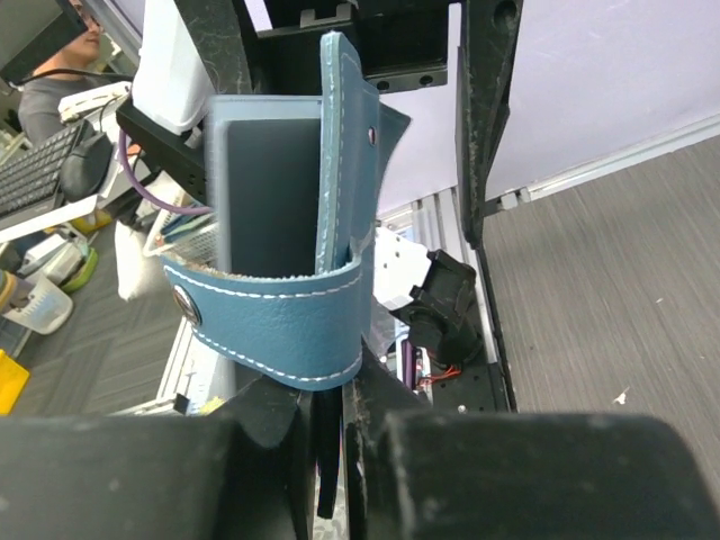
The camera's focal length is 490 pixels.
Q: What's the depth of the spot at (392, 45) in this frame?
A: About 8.2 inches.
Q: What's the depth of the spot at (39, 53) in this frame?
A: About 22.0 inches.
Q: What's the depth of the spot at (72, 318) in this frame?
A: About 124.6 inches.
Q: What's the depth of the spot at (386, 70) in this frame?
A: About 8.7 inches.
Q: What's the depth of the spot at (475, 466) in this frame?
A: About 1.3 inches.
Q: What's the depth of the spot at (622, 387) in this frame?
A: About 19.3 inches.
